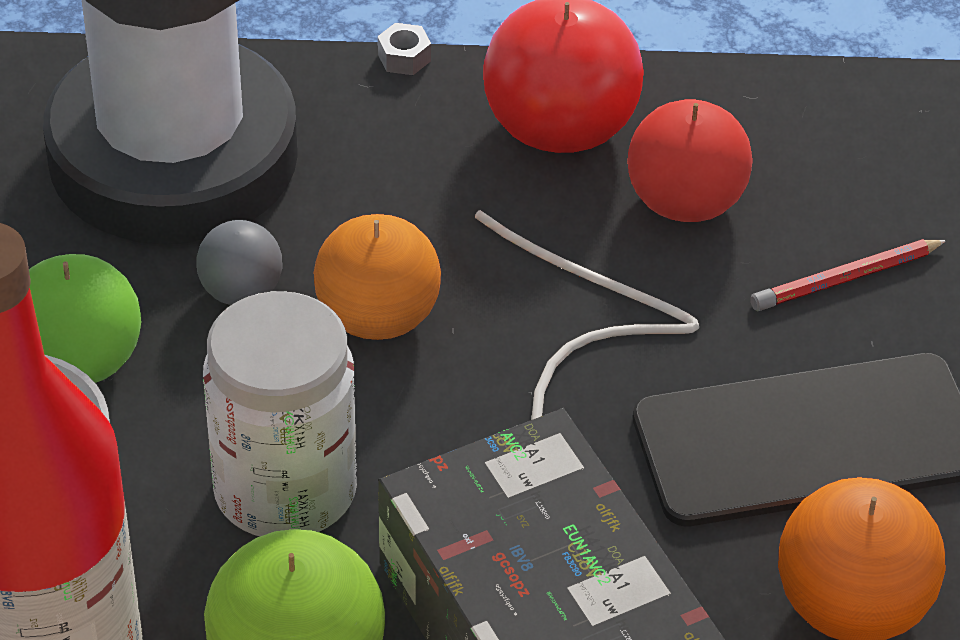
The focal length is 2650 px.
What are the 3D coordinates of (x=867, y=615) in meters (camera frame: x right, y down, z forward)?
(0.169, 0.129, 1.158)

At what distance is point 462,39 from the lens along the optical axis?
2.658 m

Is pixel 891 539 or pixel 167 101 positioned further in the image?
pixel 167 101

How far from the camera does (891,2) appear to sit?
270.7cm

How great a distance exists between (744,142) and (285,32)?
4.480 feet

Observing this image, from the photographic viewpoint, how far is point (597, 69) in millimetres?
1356

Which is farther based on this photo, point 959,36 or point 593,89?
point 959,36

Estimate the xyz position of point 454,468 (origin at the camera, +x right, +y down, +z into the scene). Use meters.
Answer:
(-0.011, 0.066, 1.182)

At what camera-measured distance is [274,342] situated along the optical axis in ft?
3.846

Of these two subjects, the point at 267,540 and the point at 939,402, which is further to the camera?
the point at 939,402

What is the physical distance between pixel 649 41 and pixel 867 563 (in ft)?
5.109

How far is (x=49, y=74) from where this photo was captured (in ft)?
4.733

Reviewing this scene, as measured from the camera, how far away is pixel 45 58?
1.451 meters

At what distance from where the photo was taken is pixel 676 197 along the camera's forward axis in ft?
4.400

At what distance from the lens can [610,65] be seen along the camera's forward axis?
4.459ft

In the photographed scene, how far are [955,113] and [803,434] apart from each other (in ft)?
0.839

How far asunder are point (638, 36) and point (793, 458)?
1.448m
